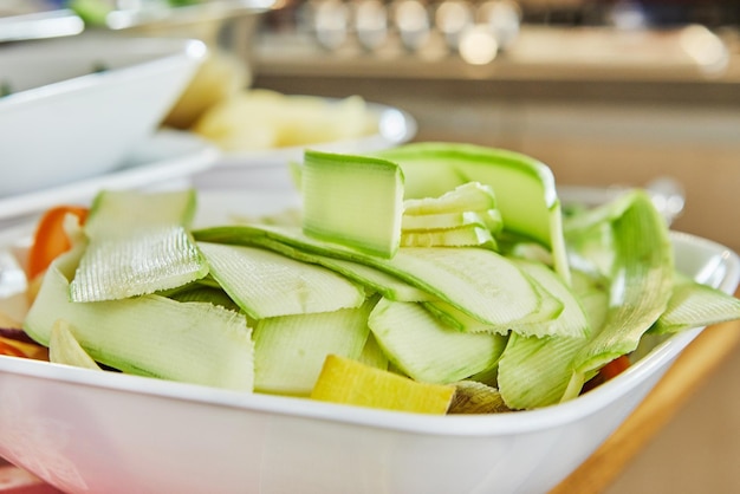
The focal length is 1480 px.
- camera range to the blurred white plate at (280, 157): 91 cm
- length estimate for the pale green flesh at (422, 271): 13 cm
- grip width for the sliced zucchini at (149, 333): 3 cm
- true distance the blurred white plate at (280, 157) to the pale green flesh at (422, 271): 39 cm
